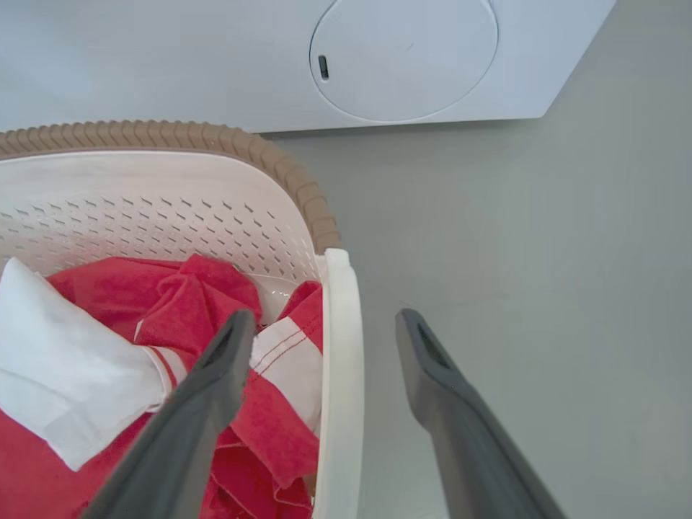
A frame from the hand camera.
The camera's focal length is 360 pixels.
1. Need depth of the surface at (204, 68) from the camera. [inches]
~7.7 inches
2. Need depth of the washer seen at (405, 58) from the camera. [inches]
~7.6 inches
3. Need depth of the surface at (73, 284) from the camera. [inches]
~8.4 inches
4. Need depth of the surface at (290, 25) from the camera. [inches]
~6.7 inches
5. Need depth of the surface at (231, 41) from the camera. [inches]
~7.0 inches
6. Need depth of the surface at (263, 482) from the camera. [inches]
~7.1 inches
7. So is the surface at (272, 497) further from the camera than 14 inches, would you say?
no
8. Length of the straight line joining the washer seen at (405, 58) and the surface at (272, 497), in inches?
~9.6 inches
